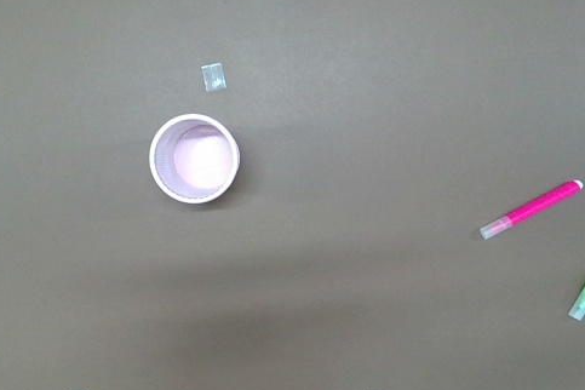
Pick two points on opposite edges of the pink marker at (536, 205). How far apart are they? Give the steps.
Physical span ≈ 13.3 cm
Edges: (482, 235), (580, 182)
Apparent span = √((580 - 482)² + (235 - 182)²) = 111 px
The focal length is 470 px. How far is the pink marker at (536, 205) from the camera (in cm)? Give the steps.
Depth = focal length × physical span / apparent span = 470 × 13.3 / 111 = 56.3 cm
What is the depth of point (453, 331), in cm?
60.2
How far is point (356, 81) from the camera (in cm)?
55.6
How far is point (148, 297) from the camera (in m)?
0.596
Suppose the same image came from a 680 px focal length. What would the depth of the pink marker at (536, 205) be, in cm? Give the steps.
Depth = focal length × physical span / apparent span = 680 × 13.3 / 111 = 81.5 cm
